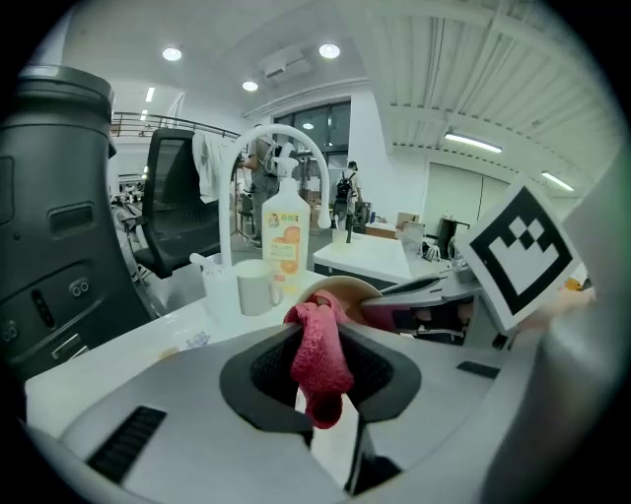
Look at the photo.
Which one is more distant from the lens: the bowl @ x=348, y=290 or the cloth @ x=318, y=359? The bowl
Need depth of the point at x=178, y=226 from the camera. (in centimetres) 55.5cm
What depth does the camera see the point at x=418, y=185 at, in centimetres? 358.6cm
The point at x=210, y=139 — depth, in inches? 17.7in
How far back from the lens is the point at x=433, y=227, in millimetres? 3751mm
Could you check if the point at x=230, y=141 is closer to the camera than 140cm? Yep
